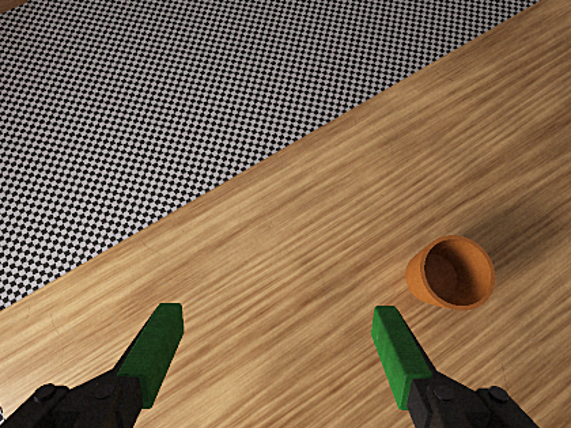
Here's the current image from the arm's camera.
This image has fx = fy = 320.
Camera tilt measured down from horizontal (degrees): 74 deg
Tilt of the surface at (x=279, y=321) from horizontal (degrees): 0 deg
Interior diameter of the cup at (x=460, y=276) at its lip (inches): 1.8 inches
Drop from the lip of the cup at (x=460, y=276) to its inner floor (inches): 1.5 inches
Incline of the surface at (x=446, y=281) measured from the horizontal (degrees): 0 deg
